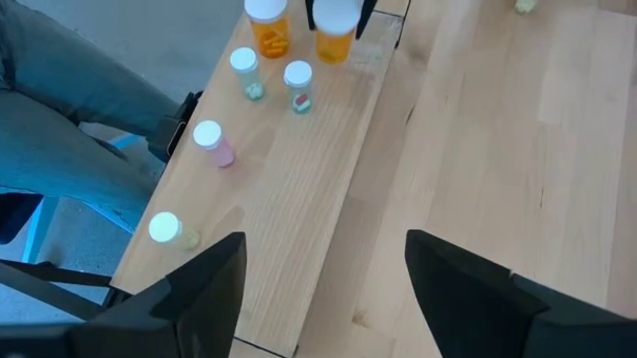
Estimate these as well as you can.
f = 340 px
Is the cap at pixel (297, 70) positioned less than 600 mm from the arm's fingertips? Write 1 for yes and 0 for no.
1
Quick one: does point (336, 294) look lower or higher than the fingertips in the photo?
lower
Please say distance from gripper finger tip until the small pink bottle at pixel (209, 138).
roughly 9.3 in
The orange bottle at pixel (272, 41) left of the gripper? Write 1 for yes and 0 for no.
1
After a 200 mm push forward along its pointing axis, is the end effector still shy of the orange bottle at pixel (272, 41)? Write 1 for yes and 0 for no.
1
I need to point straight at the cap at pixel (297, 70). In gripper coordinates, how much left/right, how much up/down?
left: 0.5 in / up: 1.8 in
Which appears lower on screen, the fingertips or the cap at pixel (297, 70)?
the fingertips
